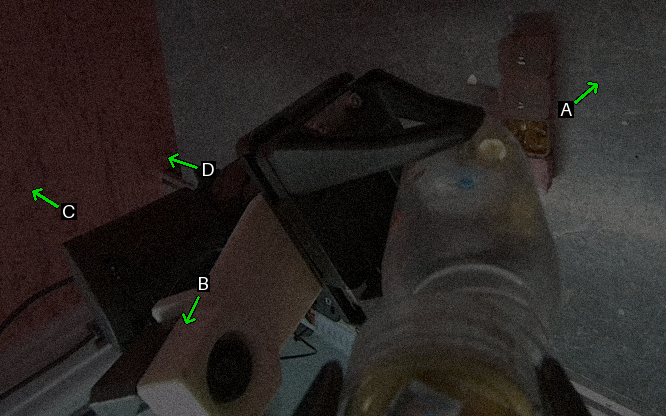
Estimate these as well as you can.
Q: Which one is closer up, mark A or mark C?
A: Mark A
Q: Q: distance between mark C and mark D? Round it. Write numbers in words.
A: Eighteen centimetres
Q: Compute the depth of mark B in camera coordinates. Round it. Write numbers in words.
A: Seventeen centimetres
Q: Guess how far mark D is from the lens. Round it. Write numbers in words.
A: Eighty-four centimetres
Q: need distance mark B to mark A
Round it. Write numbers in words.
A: Twenty-nine centimetres
